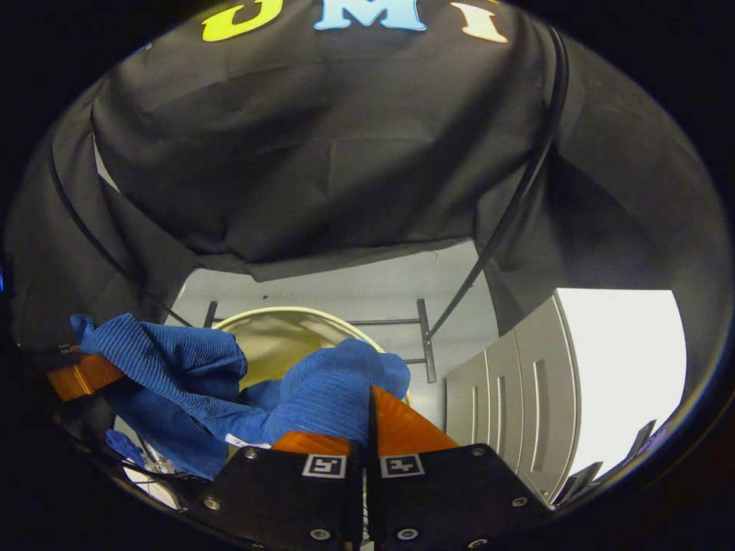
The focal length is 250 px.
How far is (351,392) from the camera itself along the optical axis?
0.412 ft

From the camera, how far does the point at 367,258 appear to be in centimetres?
105.7

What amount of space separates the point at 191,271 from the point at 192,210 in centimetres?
35.5

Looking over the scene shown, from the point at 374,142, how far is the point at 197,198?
0.689m

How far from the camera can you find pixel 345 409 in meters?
0.109

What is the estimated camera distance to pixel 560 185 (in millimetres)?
611

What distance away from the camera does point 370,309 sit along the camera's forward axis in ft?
3.075

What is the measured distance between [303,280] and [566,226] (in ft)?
3.514

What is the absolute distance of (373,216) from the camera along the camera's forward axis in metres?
0.928

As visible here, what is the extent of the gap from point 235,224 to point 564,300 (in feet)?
3.394

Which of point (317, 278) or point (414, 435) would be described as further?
point (317, 278)

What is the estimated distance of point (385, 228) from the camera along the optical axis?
3.216ft

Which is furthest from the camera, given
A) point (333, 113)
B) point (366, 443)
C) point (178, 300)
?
point (178, 300)

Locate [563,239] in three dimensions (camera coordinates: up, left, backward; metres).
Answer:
(0.157, -0.717, -0.682)

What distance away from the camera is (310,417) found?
0.320 ft

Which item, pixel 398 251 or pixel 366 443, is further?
pixel 398 251

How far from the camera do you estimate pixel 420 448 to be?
75 millimetres

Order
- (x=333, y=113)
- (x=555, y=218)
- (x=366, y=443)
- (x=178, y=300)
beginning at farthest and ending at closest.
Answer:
1. (x=178, y=300)
2. (x=555, y=218)
3. (x=333, y=113)
4. (x=366, y=443)

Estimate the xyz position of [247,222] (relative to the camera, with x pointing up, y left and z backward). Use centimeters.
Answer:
(24.1, 47.2, -87.1)

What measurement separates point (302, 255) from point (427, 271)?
0.555 m

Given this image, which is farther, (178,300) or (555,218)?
(178,300)

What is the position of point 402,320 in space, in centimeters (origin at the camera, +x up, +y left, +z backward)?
(-19.0, -13.1, -90.2)

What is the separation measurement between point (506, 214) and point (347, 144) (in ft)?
1.944
